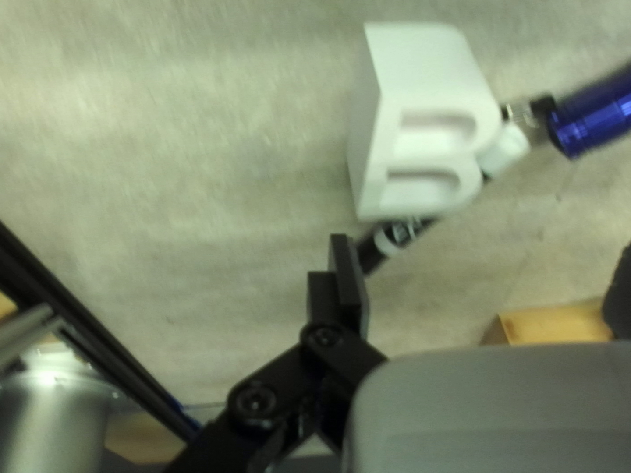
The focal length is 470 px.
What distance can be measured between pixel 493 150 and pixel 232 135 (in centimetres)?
11.7

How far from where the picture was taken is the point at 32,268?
27.1 centimetres

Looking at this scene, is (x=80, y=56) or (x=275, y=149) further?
(x=275, y=149)

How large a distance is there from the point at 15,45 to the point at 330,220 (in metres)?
0.169

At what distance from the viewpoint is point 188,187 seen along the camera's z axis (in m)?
0.237

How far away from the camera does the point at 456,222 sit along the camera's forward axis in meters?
0.280

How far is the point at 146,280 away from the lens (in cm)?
30.3

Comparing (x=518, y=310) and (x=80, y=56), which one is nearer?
(x=80, y=56)

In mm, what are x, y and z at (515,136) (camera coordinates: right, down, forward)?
(87, -44, 211)

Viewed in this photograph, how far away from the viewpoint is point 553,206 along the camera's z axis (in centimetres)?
27.6

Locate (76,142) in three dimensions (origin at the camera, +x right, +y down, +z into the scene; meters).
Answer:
(-0.109, -0.043, 0.207)

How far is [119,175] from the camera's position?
22.6 centimetres

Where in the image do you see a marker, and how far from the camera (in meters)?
(395,236), 0.259 meters

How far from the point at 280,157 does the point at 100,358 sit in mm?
246

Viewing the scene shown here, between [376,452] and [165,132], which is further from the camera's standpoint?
[165,132]

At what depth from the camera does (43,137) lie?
0.203m

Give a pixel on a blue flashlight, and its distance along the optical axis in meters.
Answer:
[627, 98], 0.194 meters

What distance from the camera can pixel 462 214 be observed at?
0.902 ft

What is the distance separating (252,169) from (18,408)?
0.322m
